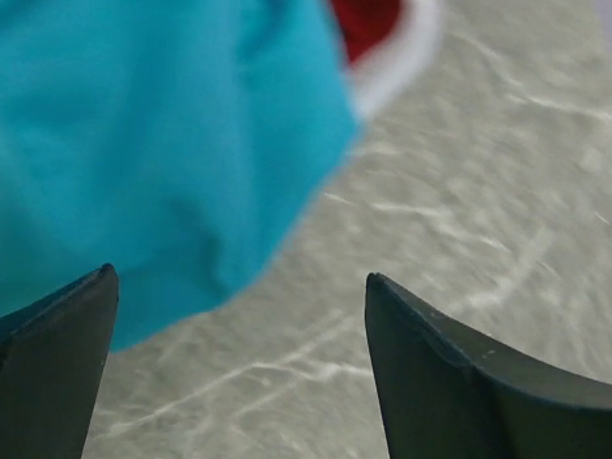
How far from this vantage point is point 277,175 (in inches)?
7.96

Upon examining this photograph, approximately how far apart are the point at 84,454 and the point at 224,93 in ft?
0.809

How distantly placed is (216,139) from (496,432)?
0.438 ft

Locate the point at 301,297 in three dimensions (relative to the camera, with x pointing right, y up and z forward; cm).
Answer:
(-0.4, -4.9, 37.5)

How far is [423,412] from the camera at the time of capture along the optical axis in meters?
0.100

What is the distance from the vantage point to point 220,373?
1.134 feet

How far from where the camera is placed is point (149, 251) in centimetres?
17.9

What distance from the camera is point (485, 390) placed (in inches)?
2.93

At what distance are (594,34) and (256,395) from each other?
483 mm

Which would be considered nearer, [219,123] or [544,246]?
[219,123]

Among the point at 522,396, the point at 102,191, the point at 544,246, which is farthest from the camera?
the point at 544,246

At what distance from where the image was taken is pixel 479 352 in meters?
0.092

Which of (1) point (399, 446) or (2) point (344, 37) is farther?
(2) point (344, 37)

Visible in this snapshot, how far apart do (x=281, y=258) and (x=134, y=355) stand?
0.118 metres

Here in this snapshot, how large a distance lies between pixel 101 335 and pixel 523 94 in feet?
1.512

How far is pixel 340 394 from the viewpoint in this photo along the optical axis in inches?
15.91

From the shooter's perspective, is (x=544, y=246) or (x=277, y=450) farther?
(x=544, y=246)

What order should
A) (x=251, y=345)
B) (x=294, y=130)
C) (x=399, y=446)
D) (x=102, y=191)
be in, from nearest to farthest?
(x=399, y=446) → (x=102, y=191) → (x=294, y=130) → (x=251, y=345)

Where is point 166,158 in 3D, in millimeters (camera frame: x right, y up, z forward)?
(-47, 24, 170)

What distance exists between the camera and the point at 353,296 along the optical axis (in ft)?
1.315

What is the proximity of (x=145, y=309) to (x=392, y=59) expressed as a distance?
0.177 metres

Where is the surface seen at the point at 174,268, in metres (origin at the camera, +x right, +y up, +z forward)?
(-0.049, -0.014, 0.186)

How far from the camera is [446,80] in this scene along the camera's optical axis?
0.431m
